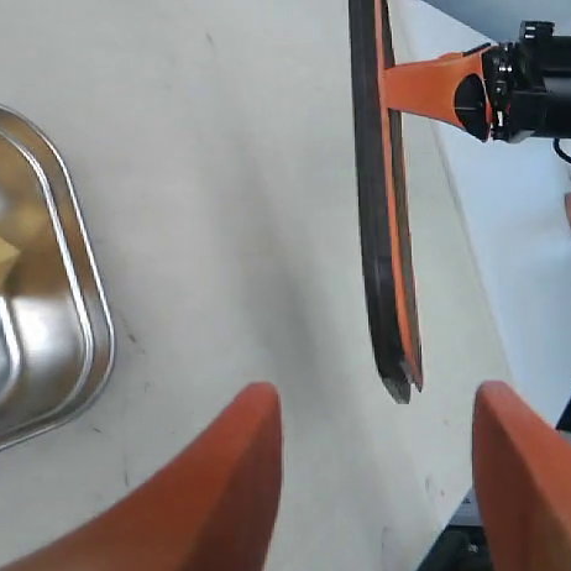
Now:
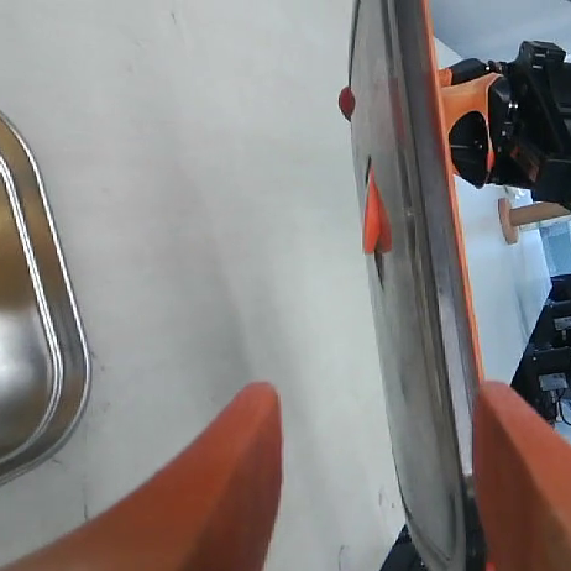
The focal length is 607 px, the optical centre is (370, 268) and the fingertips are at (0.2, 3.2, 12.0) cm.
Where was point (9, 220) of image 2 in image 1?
[46, 219]
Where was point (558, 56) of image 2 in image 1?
[548, 28]
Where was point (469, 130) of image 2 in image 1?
[471, 91]
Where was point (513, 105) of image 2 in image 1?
[507, 68]
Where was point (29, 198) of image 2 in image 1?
[61, 198]
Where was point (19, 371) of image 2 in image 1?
[57, 346]
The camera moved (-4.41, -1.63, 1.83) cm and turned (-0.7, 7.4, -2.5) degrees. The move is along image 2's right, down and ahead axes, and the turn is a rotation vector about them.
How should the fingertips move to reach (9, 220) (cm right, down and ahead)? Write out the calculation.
Same point in image 1: (46, 219)
Lens distortion: small
Without the rotation = (46, 219) rotated by (0.7, -7.4, 2.5) degrees = (-60, 190)
Shift in x = -60 − 9 = -69 px
Pixels from centre = -60 − 370 = -430 px
Depth = (focal length × move right − pixels from centre × move ahead) ÷ shift = (607 × (-4.41) − (-430) × 1.83) ÷ (-69) = (-2676.87 − (-786.9)) ÷ (-69) = -1889.97 ÷ (-69) = 27.4 cm
Right of the camera ≈ -16.1 cm
Down from the camera ≈ -2.1 cm
Offset = (right, down, depth) − fingertips = (-16.1, -2.1, 27.4) − (0.2, 3.2, 12.0) = (-16.3, -5.3, 15.4) cm
Between the fingers? no
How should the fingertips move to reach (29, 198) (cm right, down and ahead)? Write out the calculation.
Same point in image 1: (61, 198)
Lens distortion: small
Without the rotation = (61, 198) rotated by (0.7, -7.4, 2.5) degrees = (-42, 168)
Shift in x = -42 − 29 = -71 px
Pixels from centre = -42 − 370 = -412 px
Depth = (focal length × move right − pixels from centre × move ahead) ÷ shift = (607 × (-4.41) − (-412) × 1.83) ÷ (-71) = (-2676.87 − (-753.96)) ÷ (-71) = -1922.91 ÷ (-71) = 27.1 cm
Right of the camera ≈ -15.0 cm
Down from the camera ≈ -3.1 cm
Offset = (right, down, depth) − fingertips = (-15.0, -3.1, 27.1) − (0.2, 3.2, 12.0) = (-15.2, -6.3, 15.1) cm
Between the fingers? no
